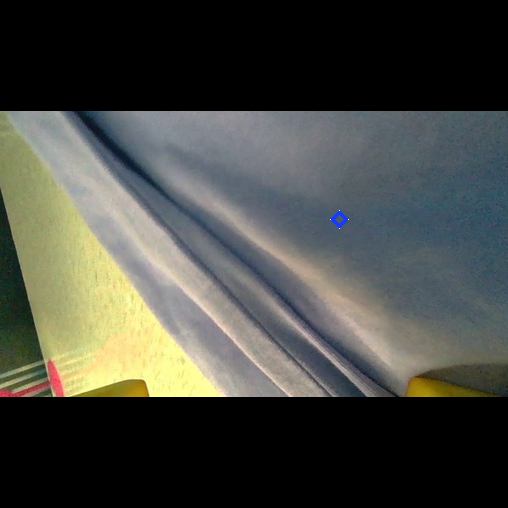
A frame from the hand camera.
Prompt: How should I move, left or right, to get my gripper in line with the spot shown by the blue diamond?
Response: Right for the spot shown by the blue diamond.

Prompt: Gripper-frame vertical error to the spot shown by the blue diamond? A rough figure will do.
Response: Moving 4 cm up aligns it.

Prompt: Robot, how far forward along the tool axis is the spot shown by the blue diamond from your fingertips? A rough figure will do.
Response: The spot shown by the blue diamond is 3 cm ahead.

